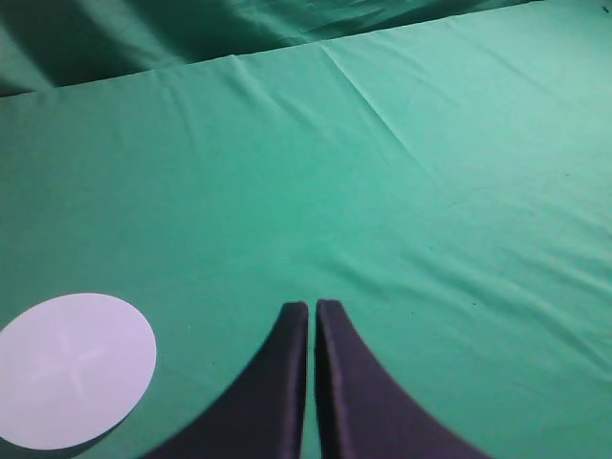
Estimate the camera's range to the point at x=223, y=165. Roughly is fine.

51 centimeters.

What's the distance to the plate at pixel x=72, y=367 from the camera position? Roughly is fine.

35 centimeters.

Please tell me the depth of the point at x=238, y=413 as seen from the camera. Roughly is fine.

7 centimeters.

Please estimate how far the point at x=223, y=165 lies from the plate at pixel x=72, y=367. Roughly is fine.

25 centimeters.

